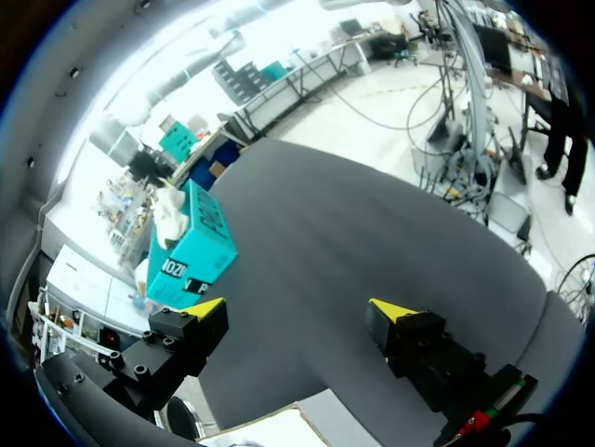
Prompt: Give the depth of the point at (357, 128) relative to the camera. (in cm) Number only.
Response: 188.3

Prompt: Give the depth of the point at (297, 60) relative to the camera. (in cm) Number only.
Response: 223.2

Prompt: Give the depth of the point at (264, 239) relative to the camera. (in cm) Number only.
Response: 50.2

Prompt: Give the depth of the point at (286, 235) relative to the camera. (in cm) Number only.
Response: 46.6

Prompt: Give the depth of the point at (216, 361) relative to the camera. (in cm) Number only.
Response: 37.0

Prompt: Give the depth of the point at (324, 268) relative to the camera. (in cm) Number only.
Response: 36.5

